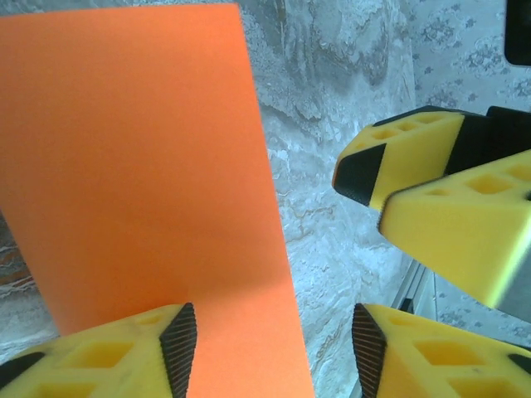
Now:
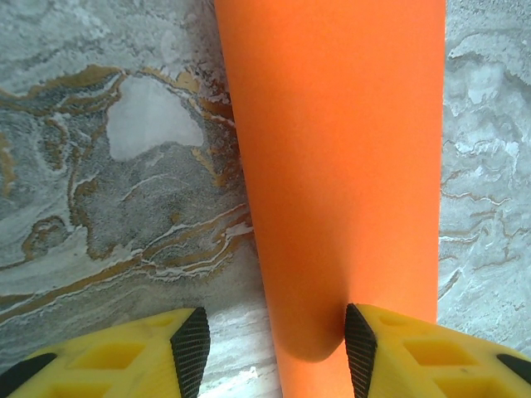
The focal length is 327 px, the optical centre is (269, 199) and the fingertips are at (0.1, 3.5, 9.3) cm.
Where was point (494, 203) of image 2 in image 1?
[281, 195]
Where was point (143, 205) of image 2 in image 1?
out of view
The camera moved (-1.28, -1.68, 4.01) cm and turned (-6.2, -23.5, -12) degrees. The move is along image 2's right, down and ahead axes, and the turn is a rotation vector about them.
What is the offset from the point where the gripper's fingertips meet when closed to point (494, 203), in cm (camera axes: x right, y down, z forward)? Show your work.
Same point in image 1: (281, 195)
Lens distortion: small
Corrected for the turn = (281, 195) rotated by (6.2, 23.5, 12) degrees = (430, 175)
Disparity in x = 430 − 494 = -64 px
Pixels from centre = 430 − 269 = 161 px
Depth = (focal length × move right − pixels from centre × move ahead) / disparity = (327 × (-1.28) − 161 × 4.01) / (-64) = (-418.56 − 645.61) / (-64) = -1064.17 / (-64) = 16.6 cm
Right of the camera ≈ 11.6 cm
Down from the camera ≈ 0.2 cm
From the fingertips = (right, down, depth) − fingertips = (11.6, 0.2, 16.6) − (0.1, 3.5, 9.3) = (11.5, -3.3, 7.3) cm
Between the fingers? no
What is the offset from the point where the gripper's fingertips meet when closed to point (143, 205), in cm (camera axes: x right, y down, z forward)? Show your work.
Same point in image 1: out of view, so can't triangulate
Estimated depth ≈ 7.8 cm
Right of the camera = (x − centre x) × depth / focal length = (143 − 269) × 7.8 / 327 = -3.0 cm
Down from the camera = (y − centre y) × depth / focal length = (205 − 199) × 7.8 / 327 = 0.1 cm
From the fingertips = (right, down, depth) − fingertips = (-3.0, 0.1, 7.8) − (0.1, 3.5, 9.3) = (-3.1, -3.4, -1.5) cm
Between the fingers? no
